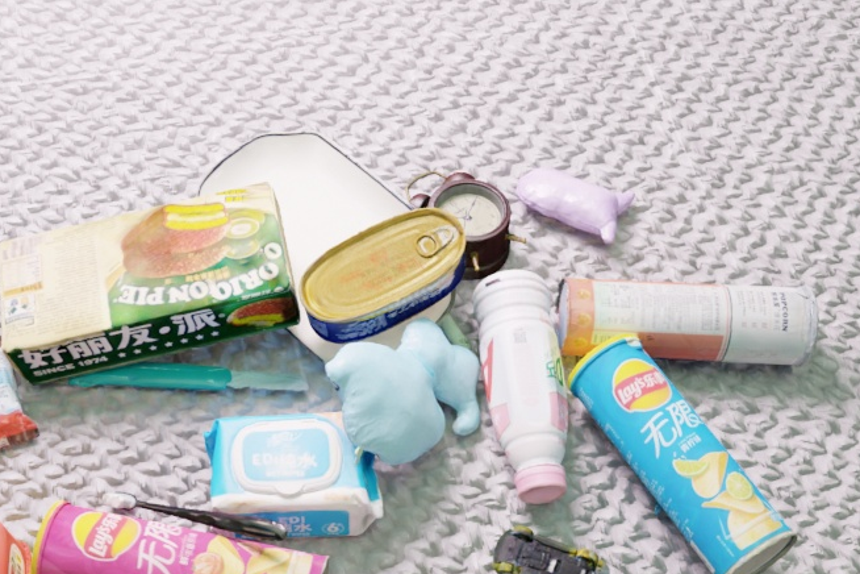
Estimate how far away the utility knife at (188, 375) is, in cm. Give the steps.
Edge pixels: (74, 377), (307, 385)
True size across the line of sight ≈ 19.7 cm
Apparent size = √((307 − 74)² + (385 − 377)²) = 233 px
Focal length ≈ 1210 px
Distance = focal length × true size / apparent size = 1210 × 19.7 / 233 = 102.3 cm
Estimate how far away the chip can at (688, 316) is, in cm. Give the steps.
Edge pixels: (558, 316), (817, 326)
True size across the line of sight ≈ 22.4 cm
Apparent size = √((817 − 558)² + (326 − 316)²) = 259 px
Distance = focal length × true size / apparent size = 1210 × 22.4 / 259 = 104.6 cm
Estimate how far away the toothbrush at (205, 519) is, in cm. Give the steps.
Edge pixels: (103, 498), (287, 534)
True size across the line of sight ≈ 14.2 cm
Apparent size = √((287 − 103)² + (534 − 498)²) = 187 px
Distance = focal length × true size / apparent size = 1210 × 14.2 / 187 = 91.9 cm
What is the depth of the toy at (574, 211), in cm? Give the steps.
Edge pixels: (518, 180), (616, 225)
True size across the line of sight ≈ 10.1 cm
Apparent size = √((616 − 518)² + (225 − 180)²) = 108 px
Distance = focal length × true size / apparent size = 1210 × 10.1 / 108 = 113.2 cm
